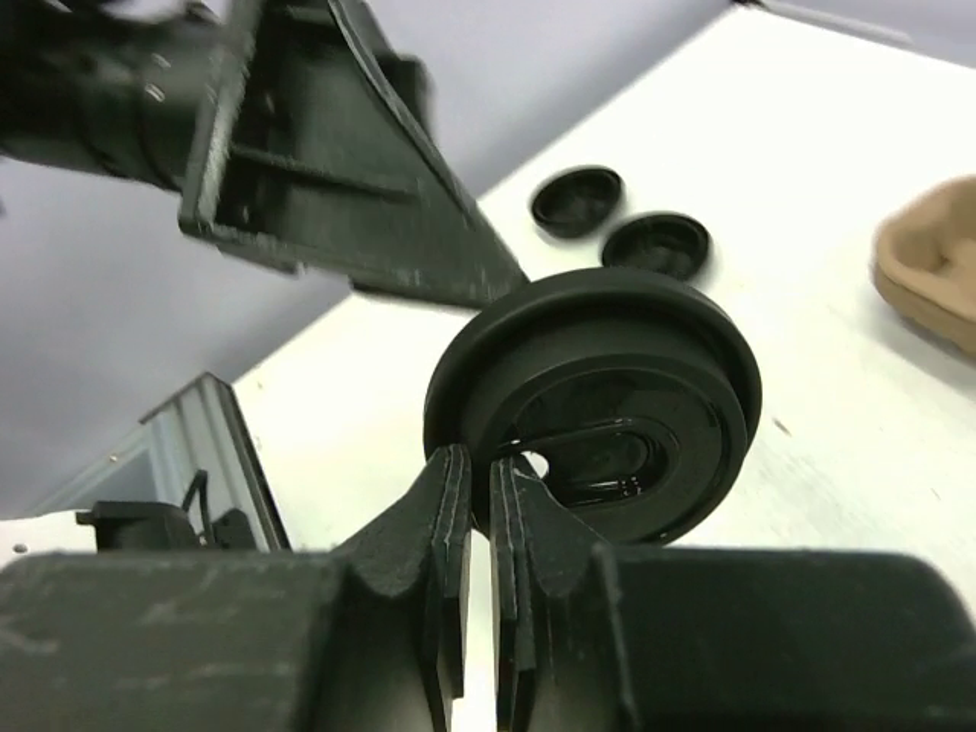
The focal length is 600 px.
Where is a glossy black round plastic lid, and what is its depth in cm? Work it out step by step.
Position in the image: (574, 202)
Edges: (537, 225), (619, 179)
Span in the image = √((619 − 537)² + (225 − 179)²) = 94 px
Actual span ≈ 8.9 cm
Distance = focal length × actual span / span in the image = 600 × 8.9 / 94 = 56.8 cm
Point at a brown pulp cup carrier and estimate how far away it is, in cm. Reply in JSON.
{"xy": [926, 243], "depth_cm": 40.6}
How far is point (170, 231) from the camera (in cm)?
56.8
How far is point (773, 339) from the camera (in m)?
0.435
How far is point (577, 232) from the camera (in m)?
0.549
